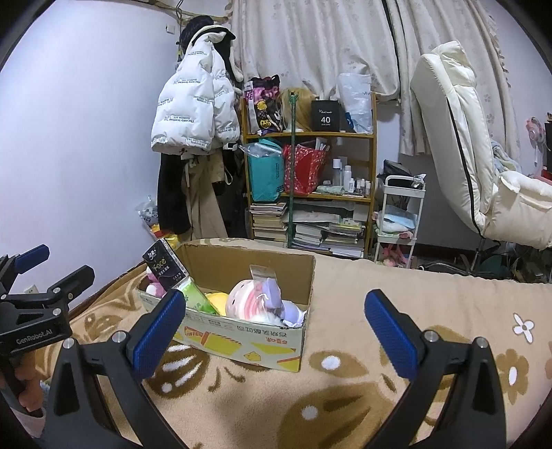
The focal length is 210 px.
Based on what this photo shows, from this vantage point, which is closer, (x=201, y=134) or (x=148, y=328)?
(x=148, y=328)

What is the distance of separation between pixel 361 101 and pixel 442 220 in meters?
0.917

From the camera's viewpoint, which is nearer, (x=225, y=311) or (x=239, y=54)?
(x=225, y=311)

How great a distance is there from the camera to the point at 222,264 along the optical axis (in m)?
0.374

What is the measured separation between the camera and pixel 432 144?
0.800m

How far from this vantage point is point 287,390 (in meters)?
0.226

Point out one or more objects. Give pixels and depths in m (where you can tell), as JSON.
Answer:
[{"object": "cream recliner", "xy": [483, 154]}, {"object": "pink round soft toy", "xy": [242, 299], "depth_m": 0.265}]

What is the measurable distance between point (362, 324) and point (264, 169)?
0.894 metres

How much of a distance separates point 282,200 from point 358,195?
16.52 inches

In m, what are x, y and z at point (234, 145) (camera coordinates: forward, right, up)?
(1.030, -0.214, 0.433)

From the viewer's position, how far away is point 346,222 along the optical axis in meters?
1.128

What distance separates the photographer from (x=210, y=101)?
32.99 inches

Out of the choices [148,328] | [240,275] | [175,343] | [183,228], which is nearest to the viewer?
[148,328]

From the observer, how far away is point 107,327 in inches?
12.06

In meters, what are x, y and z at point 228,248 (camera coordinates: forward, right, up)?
(0.355, -0.079, -0.032)

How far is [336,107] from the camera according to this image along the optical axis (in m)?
0.902

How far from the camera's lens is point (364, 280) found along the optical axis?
437 millimetres

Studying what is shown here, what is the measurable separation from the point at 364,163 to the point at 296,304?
105.5 centimetres
